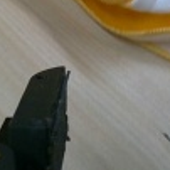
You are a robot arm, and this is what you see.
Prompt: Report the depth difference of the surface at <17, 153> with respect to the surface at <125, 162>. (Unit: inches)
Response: -2.8

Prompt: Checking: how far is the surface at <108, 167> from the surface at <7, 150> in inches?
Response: 3.2

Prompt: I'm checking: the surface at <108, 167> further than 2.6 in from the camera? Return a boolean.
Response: True

